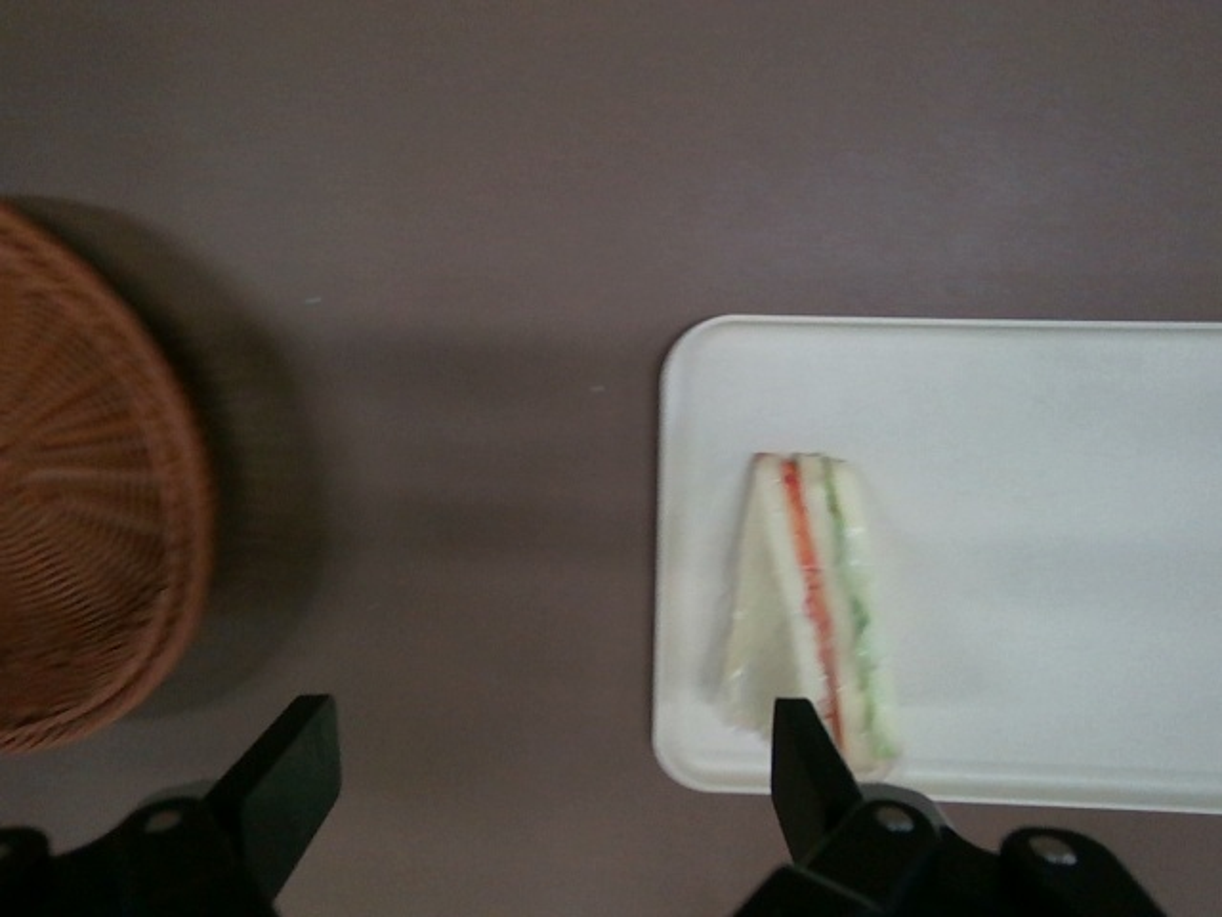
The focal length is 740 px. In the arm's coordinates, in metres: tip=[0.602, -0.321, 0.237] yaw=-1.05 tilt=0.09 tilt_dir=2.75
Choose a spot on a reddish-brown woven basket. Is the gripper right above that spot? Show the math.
Reddish-brown woven basket: pixel (104, 463)
Going straight down, the gripper lands at: (622, 470)
Error right in the image ≈ -0.271 m
Error up in the image ≈ 0.008 m
Image right, in the arm's axes = (cos(yaw), sin(yaw)) = (cos(-1.05), sin(-1.05)) = (0.498, -0.867)
Image up, in the arm's axes = (-sin(yaw), cos(yaw)) = (0.867, 0.498)
Move = error right × image right + error up × image up = -0.271 × (0.498, -0.867) + 0.008 × (0.867, 0.498) = (-0.128, 0.239) m
Target = tip + move = (0.602, -0.321) + (-0.128, 0.239) = (0.474, -0.082) m
Length of the move = √((-0.128)² + 0.239²) = 0.271 m
Lined up (within 0.02 m)? 0.271 ≥ 0.02, so no
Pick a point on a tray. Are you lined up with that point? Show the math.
Tray: pixel (1037, 459)
Going straight down, the gripper lands at: (622, 470)
Error right in the image ≈ 0.209 m
Error up in the image ≈ 0.007 m
Image right, in the arm's axes = (cos(yaw), sin(yaw)) = (cos(-1.05), sin(-1.05)) = (0.498, -0.867)
Image up, in the arm's axes = (-sin(yaw), cos(yaw)) = (0.867, 0.498)
Move = error right × image right + error up × image up = 0.209 × (0.498, -0.867) + 0.007 × (0.867, 0.498) = (0.110, -0.178) m
Target = tip + move = (0.602, -0.321) + (0.110, -0.178) = (0.712, -0.499) m
Length of the move = √(0.110² + (-0.178)²) = 0.209 m
Lined up (within 0.02 m)? 0.209 ≥ 0.02, so no
